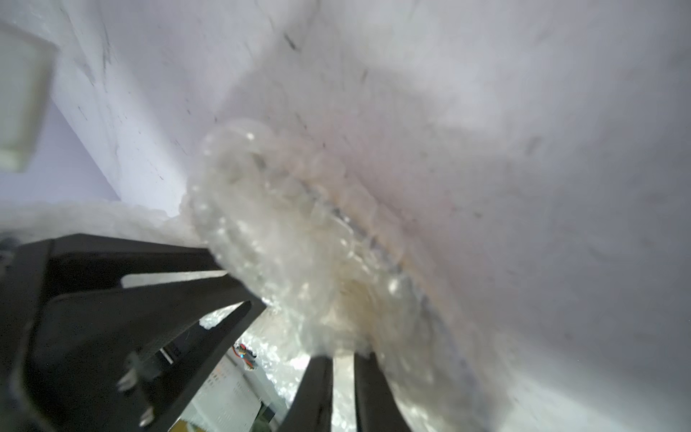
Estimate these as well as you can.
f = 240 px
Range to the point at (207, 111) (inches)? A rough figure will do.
4

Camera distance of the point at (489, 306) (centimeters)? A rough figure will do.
7

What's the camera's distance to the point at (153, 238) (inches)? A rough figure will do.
4

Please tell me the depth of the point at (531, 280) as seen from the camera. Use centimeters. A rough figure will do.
6

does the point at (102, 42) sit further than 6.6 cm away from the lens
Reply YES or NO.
YES

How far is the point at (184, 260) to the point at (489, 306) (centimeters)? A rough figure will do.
12

